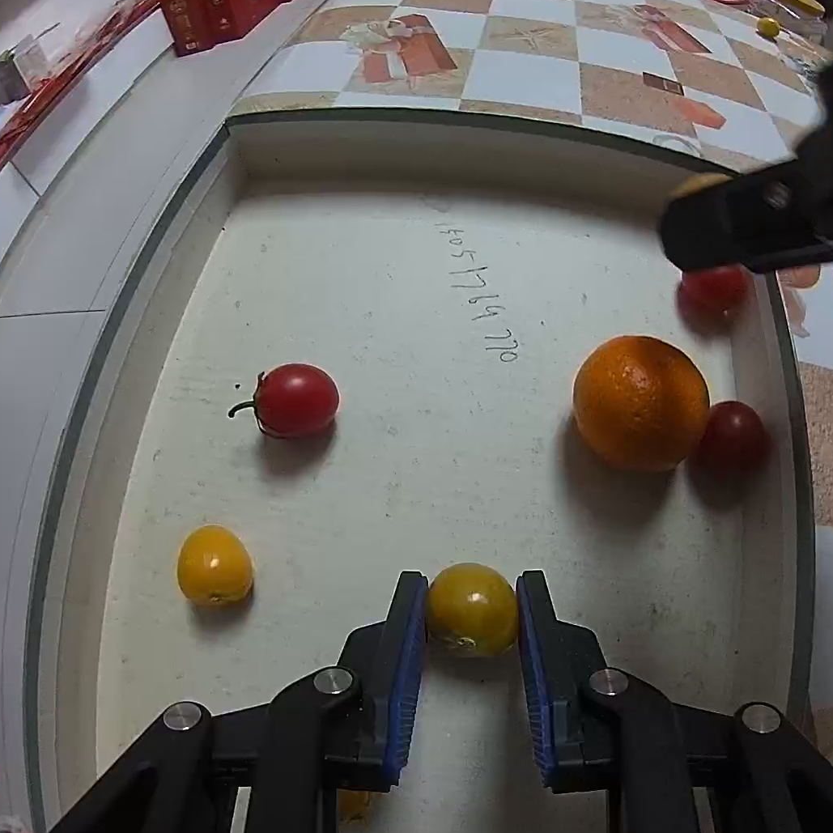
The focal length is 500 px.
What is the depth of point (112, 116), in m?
1.050
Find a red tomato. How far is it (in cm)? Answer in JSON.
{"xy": [735, 443], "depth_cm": 13.3}
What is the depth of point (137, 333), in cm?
13.5
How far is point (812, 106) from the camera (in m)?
0.236
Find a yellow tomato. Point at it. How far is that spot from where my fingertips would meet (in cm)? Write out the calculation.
Where the fingertips would meet: pixel (471, 587), depth ≈ 13.1 cm
Yellow tomato: pixel (469, 600), depth ≈ 11.1 cm
Forward = object depth - fingertip depth = 11.1 - 13.1 = -2.0 cm
Right of the fingertips ≈ 0.0 cm
Down from the fingertips ≈ -0.2 cm
Distance = √(forward² + right² + down²) = √((-2.0)² + 0.0² + (-0.2)²) = 2.0 cm
